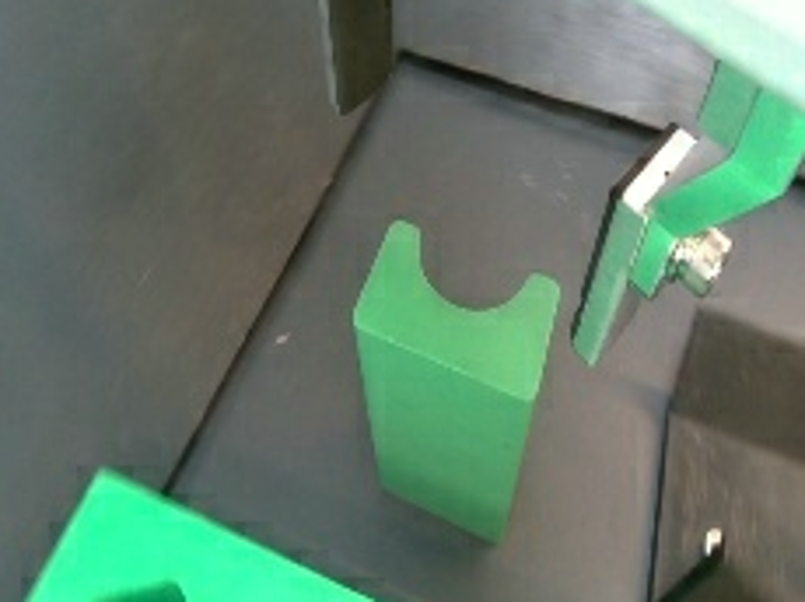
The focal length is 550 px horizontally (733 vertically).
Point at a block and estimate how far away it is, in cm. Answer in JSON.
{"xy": [453, 393], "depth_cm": 17.3}
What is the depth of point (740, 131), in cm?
9.4
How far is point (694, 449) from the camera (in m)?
0.25
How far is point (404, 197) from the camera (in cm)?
33.0
